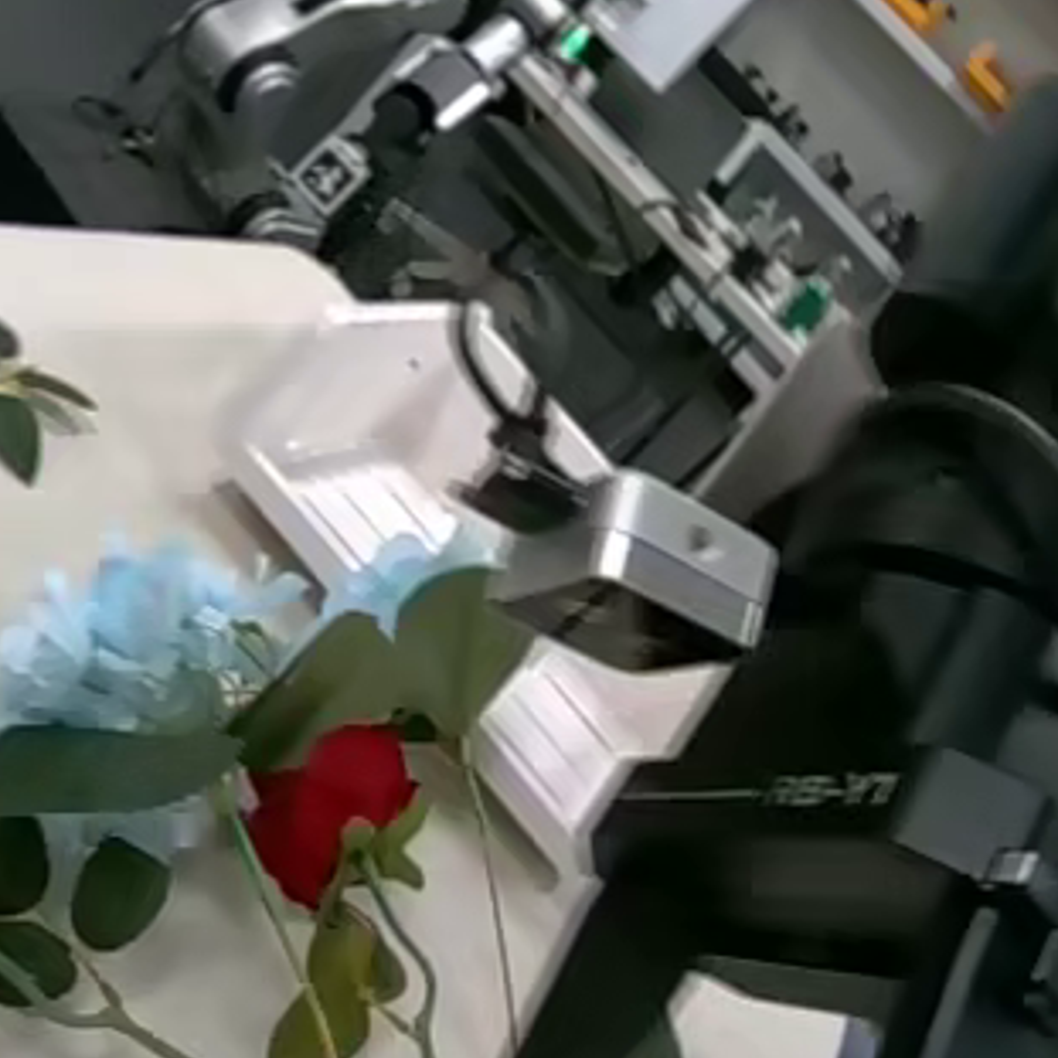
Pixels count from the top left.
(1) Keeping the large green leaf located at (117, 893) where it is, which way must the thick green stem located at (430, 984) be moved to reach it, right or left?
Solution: Left
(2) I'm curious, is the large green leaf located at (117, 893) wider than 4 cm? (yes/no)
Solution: No
